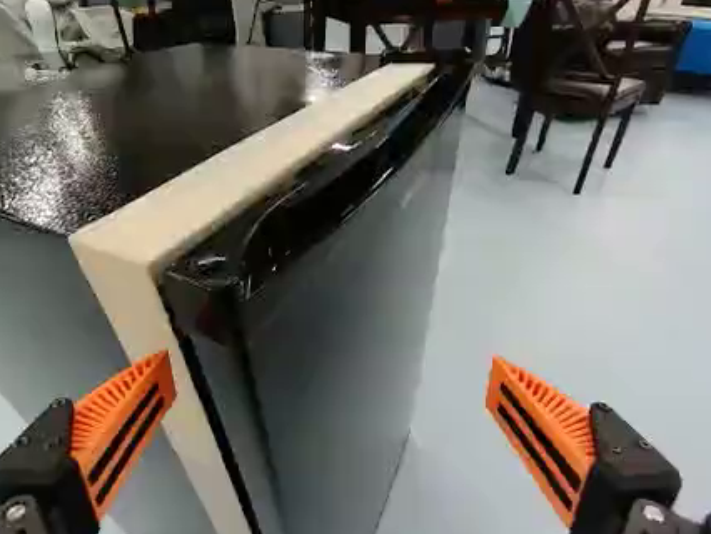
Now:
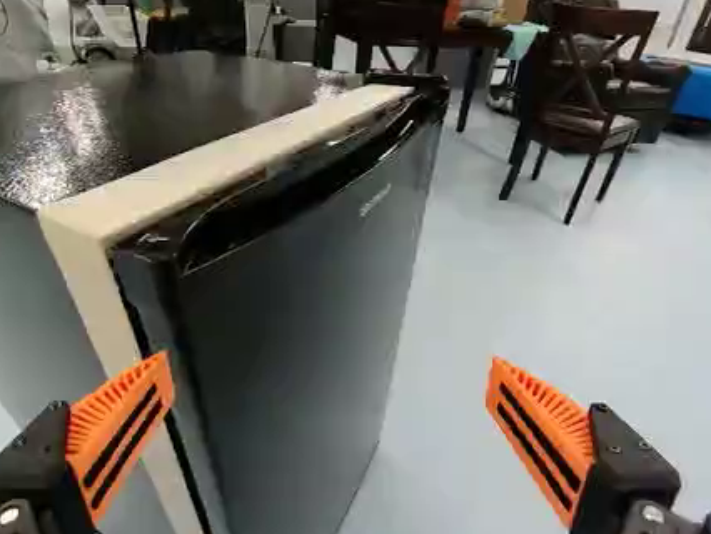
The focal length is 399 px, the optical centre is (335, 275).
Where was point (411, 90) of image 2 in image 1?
[433, 67]
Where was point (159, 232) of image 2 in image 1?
[212, 252]
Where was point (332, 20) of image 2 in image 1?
[321, 3]
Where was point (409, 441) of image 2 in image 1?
[440, 428]
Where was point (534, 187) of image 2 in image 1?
[540, 159]
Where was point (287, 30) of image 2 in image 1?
[275, 17]
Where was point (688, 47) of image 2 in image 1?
[683, 1]
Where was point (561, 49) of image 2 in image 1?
[558, 13]
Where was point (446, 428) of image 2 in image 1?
[476, 412]
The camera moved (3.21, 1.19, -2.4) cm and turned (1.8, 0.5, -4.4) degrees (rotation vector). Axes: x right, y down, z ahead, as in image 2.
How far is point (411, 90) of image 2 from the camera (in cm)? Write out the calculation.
Same point in image 1: (433, 67)
Lens distortion: small
With the camera's turn undone = (433, 67) rotated by (-1.8, -0.5, 4.4) degrees = (443, 91)
Disparity in x = 443 - 411 = 32 px
Pixels from centre = 443 - 335 = 108 px
Depth = (focal length * move right - pixels from centre * move ahead) / disparity = (399 * 3.21 - 108 * (-2.4)) / 32 = (1280.79 - (-259.2)) / 32 = 1539.99 / 32 = 48.1 cm
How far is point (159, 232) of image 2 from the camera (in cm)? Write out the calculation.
Same point in image 1: (212, 252)
Lens distortion: small
With the camera's turn undone = (212, 252) rotated by (-1.8, -0.5, 4.4) degrees = (210, 255)
Disparity in x = 210 - 159 = 51 px
Pixels from centre = 210 - 335 = -125 px
Depth = (focal length * move right - pixels from centre * move ahead) / disparity = (399 * 3.21 - (-125) * (-2.4)) / 51 = (1280.79 - 300) / 51 = 980.79 / 51 = 19.2 cm
